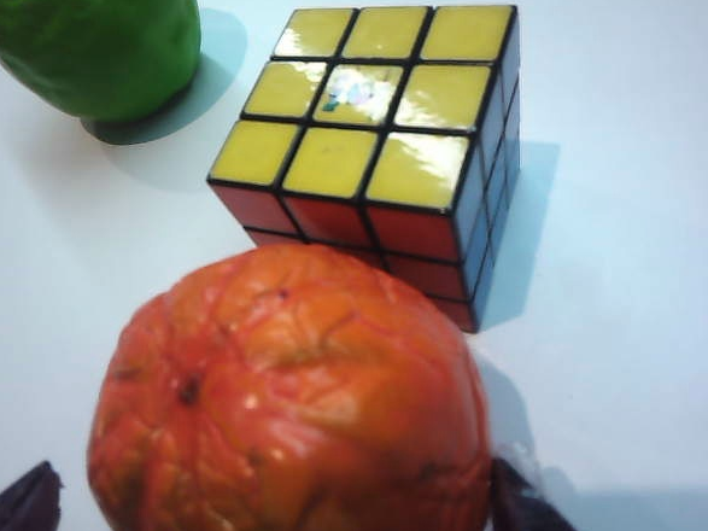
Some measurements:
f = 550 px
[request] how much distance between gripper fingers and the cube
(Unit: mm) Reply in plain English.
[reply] The cube lies roughly 64 mm from the fingertips.
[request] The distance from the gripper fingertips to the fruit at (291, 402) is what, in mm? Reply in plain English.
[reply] The Euclidean distance from the gripper fingertips to the fruit at (291, 402) is 27 mm.
